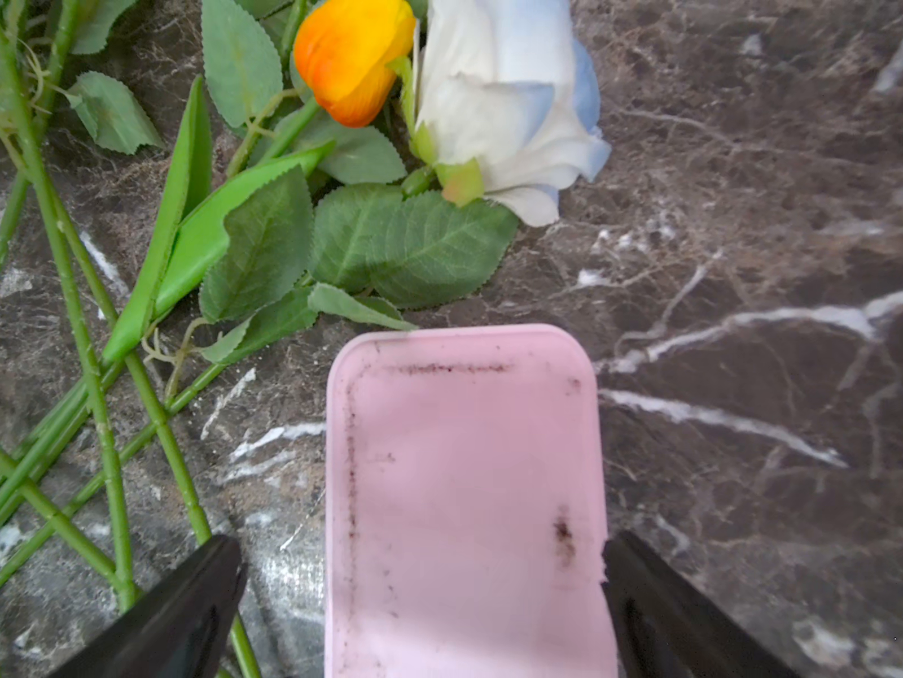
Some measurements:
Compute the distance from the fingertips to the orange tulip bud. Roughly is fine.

Around 15 centimeters to the orange tulip bud.

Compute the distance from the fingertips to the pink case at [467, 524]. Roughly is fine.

Around 3 centimeters to the pink case.

